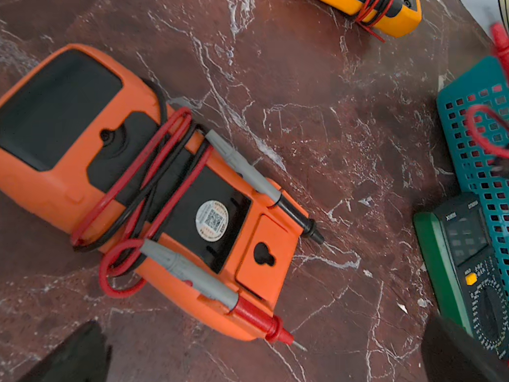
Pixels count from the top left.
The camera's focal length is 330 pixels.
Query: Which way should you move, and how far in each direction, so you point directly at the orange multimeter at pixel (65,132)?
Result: 3.5 inches to the left, 1.0 inches up
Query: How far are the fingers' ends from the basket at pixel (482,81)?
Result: roughly 13.1 inches
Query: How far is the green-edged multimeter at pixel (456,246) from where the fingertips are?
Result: roughly 11.0 inches
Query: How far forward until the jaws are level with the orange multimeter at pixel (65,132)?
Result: roughly 2.8 inches
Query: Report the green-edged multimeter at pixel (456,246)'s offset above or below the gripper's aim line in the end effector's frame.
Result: 5.2 inches down
